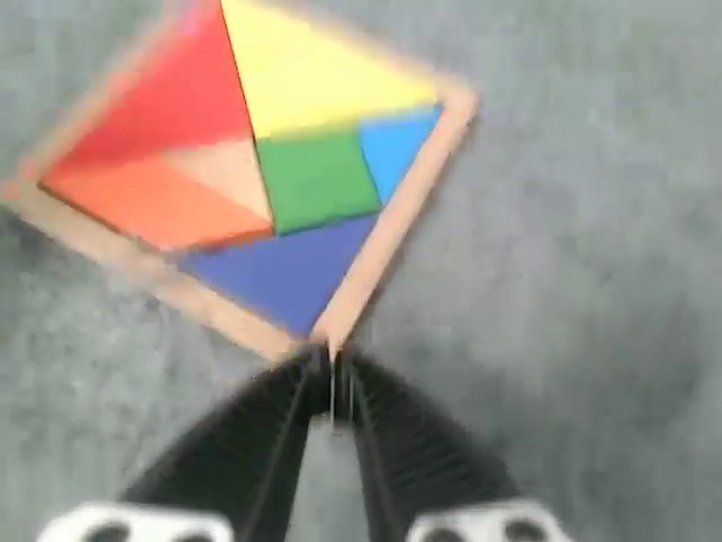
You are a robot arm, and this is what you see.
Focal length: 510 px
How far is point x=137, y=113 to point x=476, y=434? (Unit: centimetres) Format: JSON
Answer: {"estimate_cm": 15.2}
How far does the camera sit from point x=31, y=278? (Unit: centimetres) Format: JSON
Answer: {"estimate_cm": 16.3}
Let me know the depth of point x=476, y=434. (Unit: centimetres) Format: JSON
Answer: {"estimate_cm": 15.6}
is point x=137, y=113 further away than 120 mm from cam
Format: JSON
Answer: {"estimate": true}
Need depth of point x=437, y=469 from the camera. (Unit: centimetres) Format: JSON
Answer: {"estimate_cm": 8.6}
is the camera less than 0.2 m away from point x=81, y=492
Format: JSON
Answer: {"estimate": true}
